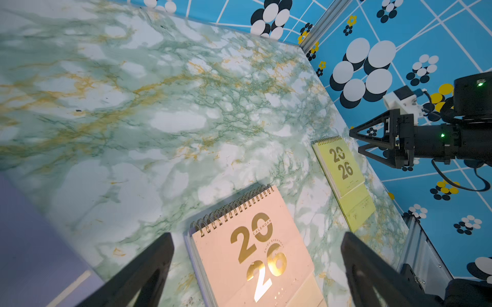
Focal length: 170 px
**Question:** Would the gripper have to move left or right to meet the yellow-green calendar at pixel (x=337, y=161)?
a. left b. right
**Answer:** b

**Question:** After going 80 cm forward, am I still short of the yellow-green calendar at pixel (x=337, y=161)?
a. Yes b. No
**Answer:** b

